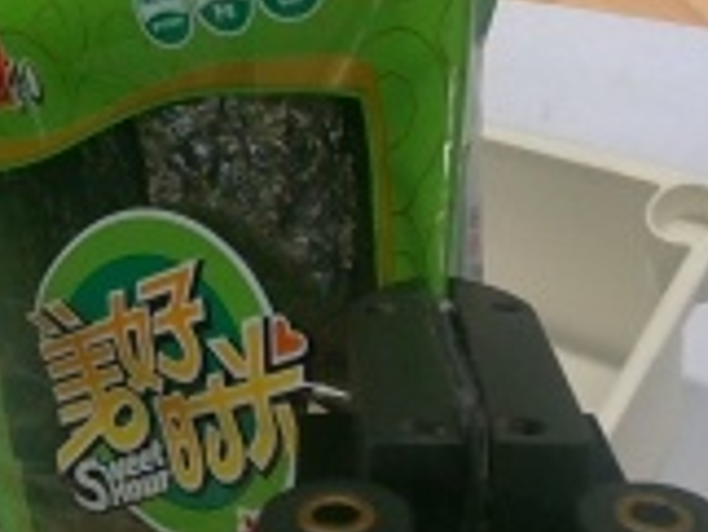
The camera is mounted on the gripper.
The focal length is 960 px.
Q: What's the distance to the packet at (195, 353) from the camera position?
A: 13.6 cm
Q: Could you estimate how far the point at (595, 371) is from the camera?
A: 28.7 cm
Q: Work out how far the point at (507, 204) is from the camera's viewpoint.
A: 26.3 cm
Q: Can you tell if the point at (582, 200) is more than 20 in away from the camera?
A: No
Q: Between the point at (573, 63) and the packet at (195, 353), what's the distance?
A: 26.7 cm
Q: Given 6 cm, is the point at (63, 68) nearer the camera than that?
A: No
